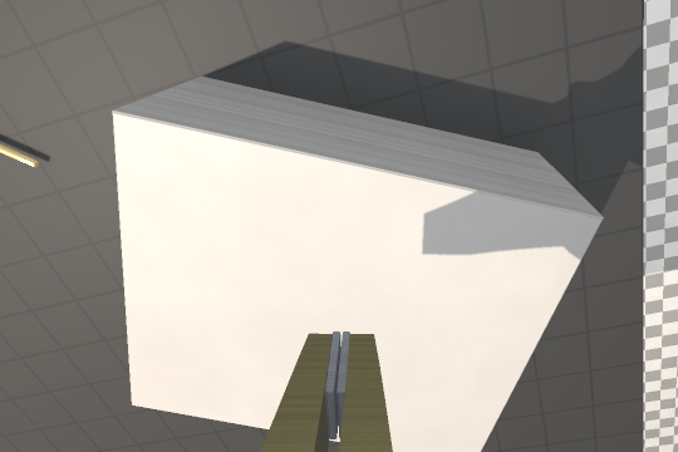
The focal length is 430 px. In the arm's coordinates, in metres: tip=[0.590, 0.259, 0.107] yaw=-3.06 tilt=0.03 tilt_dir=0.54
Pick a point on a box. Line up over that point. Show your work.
Box: at (330, 250)
Going straight down, the gripper lands at: (356, 255)
Error right in the image ≈ -0.011 m
Error up in the image ≈ 0.002 m
Image right, in the arm's axes = (cos(yaw), sin(yaw)) = (cos(-3.06), sin(-3.06)) = (-0.997, -0.082)
Image up, in the arm's axes = (-sin(yaw), cos(yaw)) = (0.082, -0.997)
Move = error right × image right + error up × image up = -0.011 × (-0.997, -0.082) + 0.002 × (0.082, -0.997) = (0.011, -0.001) m
Target = tip + move = (0.590, 0.259) + (0.011, -0.001) = (0.601, 0.258) m
Distance to move = √(0.011² + (-0.001)²) = 0.011 m
Already lined up (within 0.02 m)? 0.011 < 0.02, so yes
